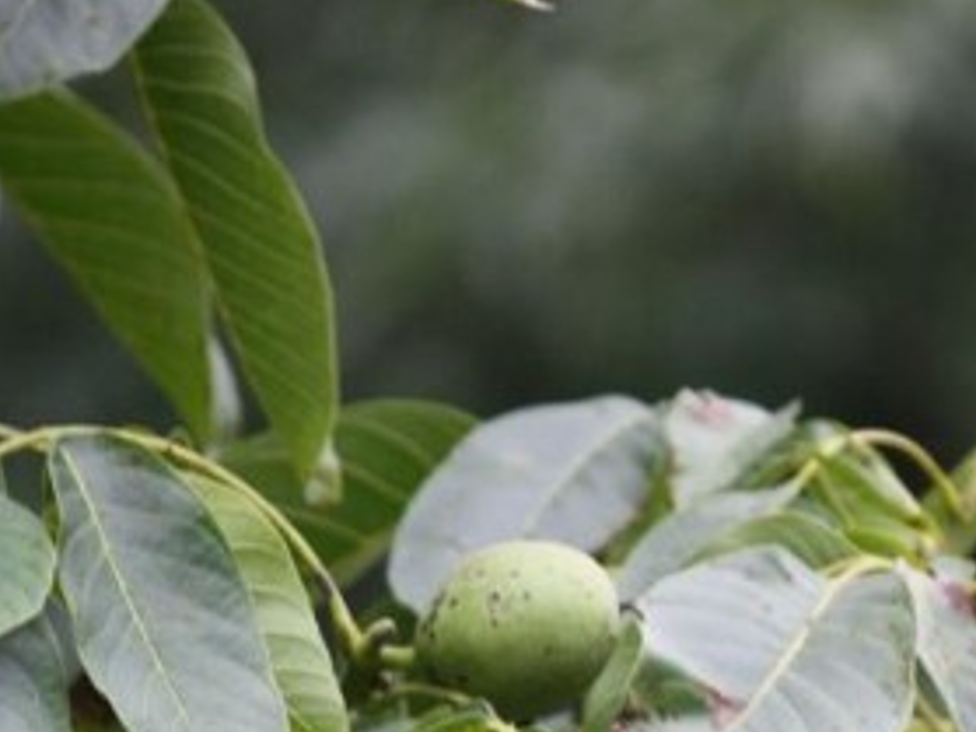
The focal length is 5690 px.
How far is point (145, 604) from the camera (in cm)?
121.8
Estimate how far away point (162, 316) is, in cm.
147.3
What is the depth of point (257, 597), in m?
1.244
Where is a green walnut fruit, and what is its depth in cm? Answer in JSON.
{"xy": [519, 628], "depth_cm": 124.3}
